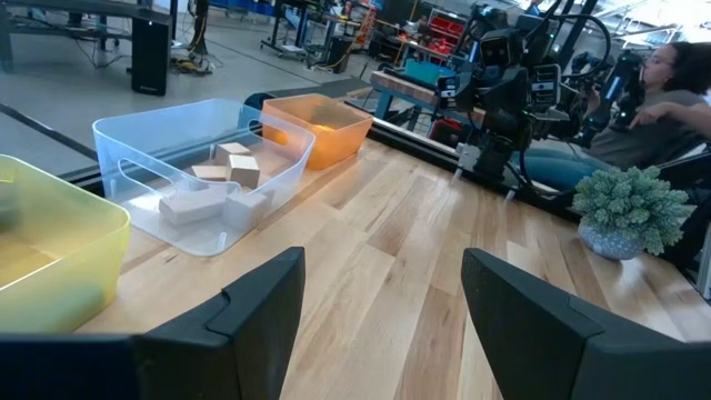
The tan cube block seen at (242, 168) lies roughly 29.9 centimetres from the fingertips.
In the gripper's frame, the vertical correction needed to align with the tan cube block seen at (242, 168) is 3.8 centimetres down.
